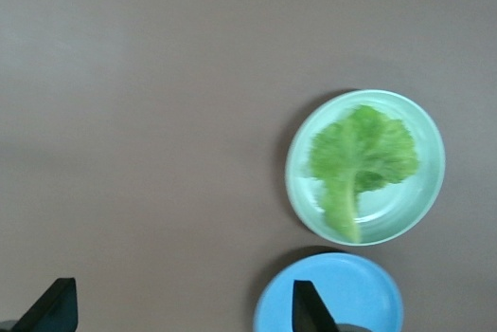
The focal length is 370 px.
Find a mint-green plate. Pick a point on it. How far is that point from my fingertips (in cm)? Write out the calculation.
Where the fingertips would meet: pixel (184, 300), depth ≈ 16.4 cm
Mint-green plate: pixel (390, 210), depth ≈ 48.4 cm
Ahead = object depth − fingertip depth = 48.4 − 16.4 = 32.0 cm
Right of the fingertips ≈ 25.3 cm
Down from the fingertips ≈ 0.2 cm
Total distance = √(ahead² + right² + down²) = √(32.0² + 25.3² + 0.2²) = 40.8 cm
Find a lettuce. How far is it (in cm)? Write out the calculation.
Position in the image: (363, 153)
Edges: (322, 207), (393, 119)
Apparent span = √((393 − 322)² + (207 − 119)²) = 113 px
Real span ≈ 14.0 cm
Depth = focal length × real span ÷ apparent span = 370 × 14.0 ÷ 113 = 45.8 cm
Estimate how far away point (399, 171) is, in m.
0.449
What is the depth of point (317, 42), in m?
0.449
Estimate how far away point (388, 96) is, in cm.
43.9
